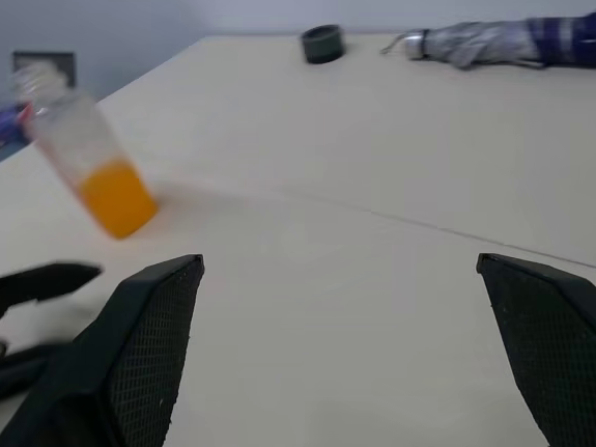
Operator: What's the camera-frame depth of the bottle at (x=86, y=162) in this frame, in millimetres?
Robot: The bottle at (x=86, y=162) sits about 361 mm away.
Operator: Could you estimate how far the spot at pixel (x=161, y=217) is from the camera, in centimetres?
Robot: 41.5 cm, roughly.
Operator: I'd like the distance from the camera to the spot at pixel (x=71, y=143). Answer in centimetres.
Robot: Its depth is about 34.6 cm.
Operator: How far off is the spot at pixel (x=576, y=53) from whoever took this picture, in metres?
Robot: Roughly 0.422 m.
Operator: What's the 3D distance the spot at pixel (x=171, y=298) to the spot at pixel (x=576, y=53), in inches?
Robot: Best guess: 19.8 in.
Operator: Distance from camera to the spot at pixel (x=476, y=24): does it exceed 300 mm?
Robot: Yes.
